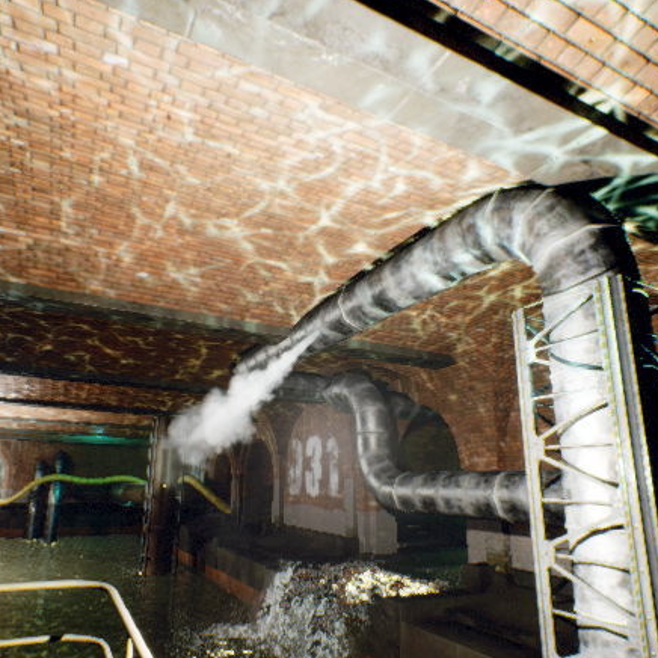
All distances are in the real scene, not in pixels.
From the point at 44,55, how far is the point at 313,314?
4399 mm

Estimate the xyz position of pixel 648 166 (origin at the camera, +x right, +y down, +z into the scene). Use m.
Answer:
(2.24, -1.12, 3.66)

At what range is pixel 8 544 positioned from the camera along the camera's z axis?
26117mm

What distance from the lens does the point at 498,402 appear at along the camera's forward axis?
8.99 m

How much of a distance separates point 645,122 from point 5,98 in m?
4.45

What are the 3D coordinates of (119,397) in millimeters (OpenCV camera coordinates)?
(-6508, 2166, 14515)

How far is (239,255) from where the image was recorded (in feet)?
19.2

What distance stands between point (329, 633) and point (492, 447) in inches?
200

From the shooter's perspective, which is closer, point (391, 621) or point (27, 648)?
point (391, 621)

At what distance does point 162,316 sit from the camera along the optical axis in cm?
658

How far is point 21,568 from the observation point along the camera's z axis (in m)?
25.5

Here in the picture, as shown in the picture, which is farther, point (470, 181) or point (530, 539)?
point (530, 539)

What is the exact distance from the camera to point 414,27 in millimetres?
2605

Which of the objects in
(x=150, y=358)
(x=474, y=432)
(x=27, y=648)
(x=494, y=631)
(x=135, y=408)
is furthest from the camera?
(x=27, y=648)

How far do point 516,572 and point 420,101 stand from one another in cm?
814

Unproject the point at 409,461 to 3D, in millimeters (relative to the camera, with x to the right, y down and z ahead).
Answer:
(3339, 5585, 20015)

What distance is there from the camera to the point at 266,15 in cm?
248

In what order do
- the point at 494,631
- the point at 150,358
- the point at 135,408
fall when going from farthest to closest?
the point at 135,408
the point at 150,358
the point at 494,631

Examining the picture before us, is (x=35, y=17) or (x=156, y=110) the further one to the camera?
(x=156, y=110)

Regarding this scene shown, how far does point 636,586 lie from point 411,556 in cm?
1144

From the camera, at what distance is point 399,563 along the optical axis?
12099 mm

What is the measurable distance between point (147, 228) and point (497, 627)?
7.19 meters

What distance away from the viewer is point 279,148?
3949 millimetres
